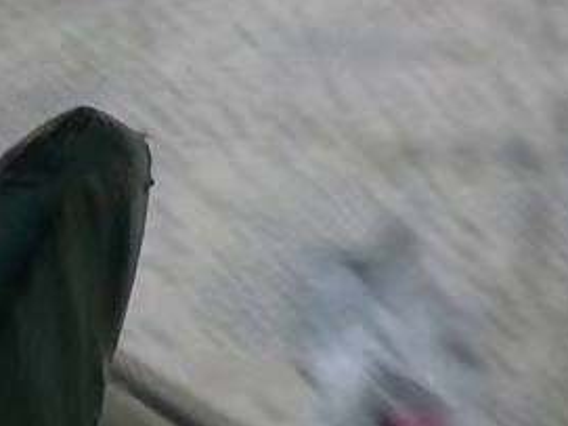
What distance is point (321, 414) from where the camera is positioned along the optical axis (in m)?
0.32

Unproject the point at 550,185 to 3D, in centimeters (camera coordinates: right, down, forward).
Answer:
(13.4, -1.3, 41.7)

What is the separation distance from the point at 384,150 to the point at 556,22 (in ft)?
0.61

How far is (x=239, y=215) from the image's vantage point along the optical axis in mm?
390

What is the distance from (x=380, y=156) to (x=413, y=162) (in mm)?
17

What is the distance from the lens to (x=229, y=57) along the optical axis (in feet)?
1.57

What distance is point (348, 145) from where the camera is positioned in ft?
1.41

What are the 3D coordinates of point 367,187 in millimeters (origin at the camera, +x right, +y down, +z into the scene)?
(41, -12, 408)

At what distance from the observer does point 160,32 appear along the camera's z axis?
1.611 ft

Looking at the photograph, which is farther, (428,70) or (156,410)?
(428,70)

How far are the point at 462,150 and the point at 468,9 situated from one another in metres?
0.14

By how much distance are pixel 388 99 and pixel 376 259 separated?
4.61 inches

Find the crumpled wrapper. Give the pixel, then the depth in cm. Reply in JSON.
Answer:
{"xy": [388, 399], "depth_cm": 32.3}

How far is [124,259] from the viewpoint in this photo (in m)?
0.10

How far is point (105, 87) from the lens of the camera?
17.85 inches

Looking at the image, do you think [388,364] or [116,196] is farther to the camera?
[388,364]

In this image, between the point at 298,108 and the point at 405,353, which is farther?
the point at 298,108

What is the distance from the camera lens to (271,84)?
46.2 centimetres
